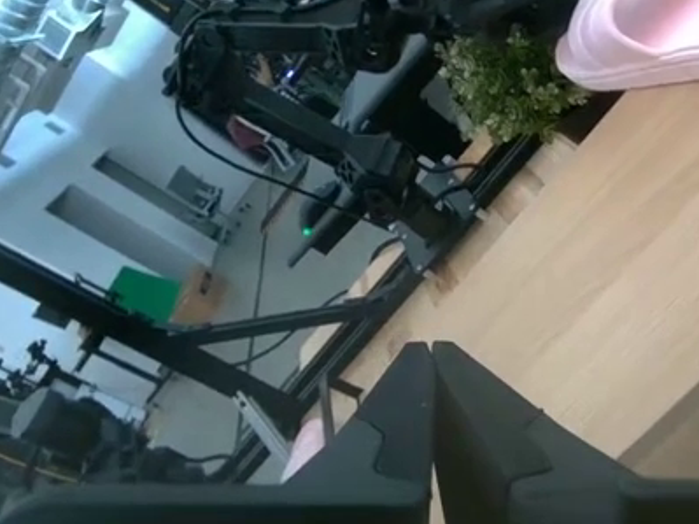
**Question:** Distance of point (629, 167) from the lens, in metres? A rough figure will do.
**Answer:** Looks like 0.32 metres.

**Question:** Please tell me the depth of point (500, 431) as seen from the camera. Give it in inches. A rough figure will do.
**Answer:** Looks like 3 inches.

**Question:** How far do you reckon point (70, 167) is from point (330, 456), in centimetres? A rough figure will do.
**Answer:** I get 545 centimetres.

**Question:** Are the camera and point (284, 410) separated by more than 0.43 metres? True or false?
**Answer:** True

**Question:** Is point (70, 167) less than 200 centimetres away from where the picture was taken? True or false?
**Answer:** False

